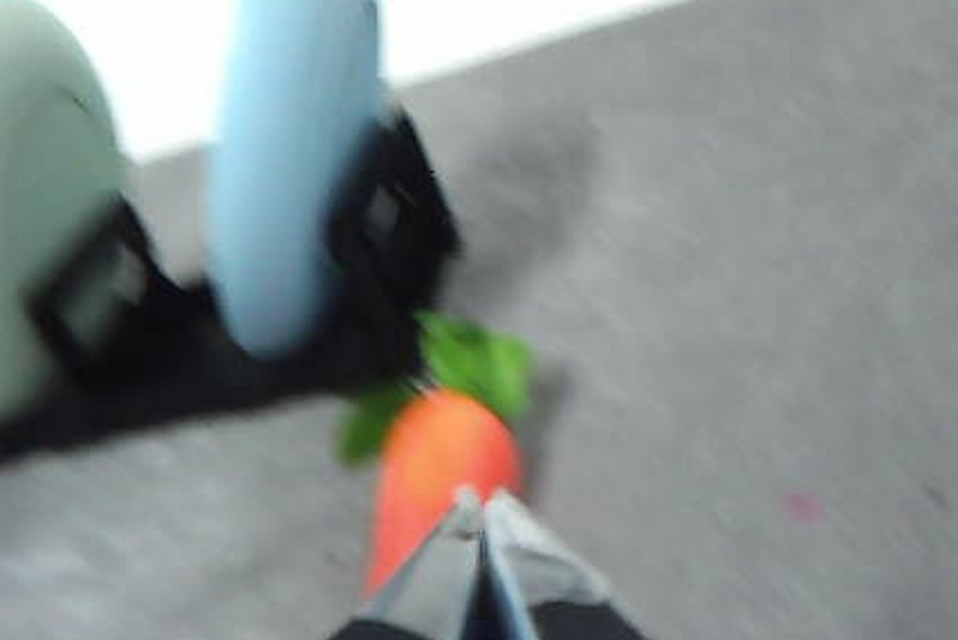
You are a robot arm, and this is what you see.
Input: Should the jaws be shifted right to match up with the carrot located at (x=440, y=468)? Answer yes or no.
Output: no
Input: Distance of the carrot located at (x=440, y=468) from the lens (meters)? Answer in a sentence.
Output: The camera is separated from the carrot located at (x=440, y=468) by 0.320 meters.
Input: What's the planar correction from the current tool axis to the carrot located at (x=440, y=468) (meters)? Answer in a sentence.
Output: To center the carrot located at (x=440, y=468) on the tool axis, the gripper moves 0.013 meters to the left and 0.084 meters down.
